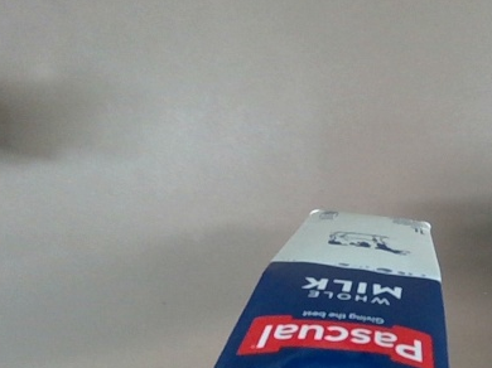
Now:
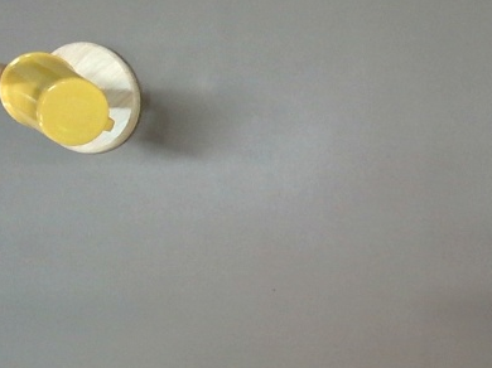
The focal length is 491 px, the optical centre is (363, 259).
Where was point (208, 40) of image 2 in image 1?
[39, 17]
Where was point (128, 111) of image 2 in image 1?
out of view
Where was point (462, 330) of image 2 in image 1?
hidden
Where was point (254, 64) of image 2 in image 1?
[99, 42]
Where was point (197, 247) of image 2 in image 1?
[69, 264]
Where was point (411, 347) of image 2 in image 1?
hidden
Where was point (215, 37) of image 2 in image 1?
[46, 12]
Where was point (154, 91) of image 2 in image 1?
out of view
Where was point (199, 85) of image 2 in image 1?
[39, 72]
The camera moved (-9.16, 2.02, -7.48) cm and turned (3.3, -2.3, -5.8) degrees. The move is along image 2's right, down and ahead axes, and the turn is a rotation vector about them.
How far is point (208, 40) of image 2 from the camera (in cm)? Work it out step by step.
Same point in image 1: (39, 17)
Lens distortion: small
With the camera's turn undone = (39, 17) rotated by (-3.3, 2.3, 5.8) degrees = (98, 28)
Shift in x = 98 − 208 = -110 px
Pixels from centre = 98 − 363 = -265 px
Depth = (focal length × move right − pixels from centre × move ahead) / shift = (491 × (-9.16) − (-265) × (-7.48)) / (-110) = (-4497.56 − 1982.2) / (-110) = -6479.76 / (-110) = 58.9 cm
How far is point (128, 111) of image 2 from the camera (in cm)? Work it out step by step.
Same point in image 1: out of view, so can't triangulate
Depth by eye ≈ 59.4 cm
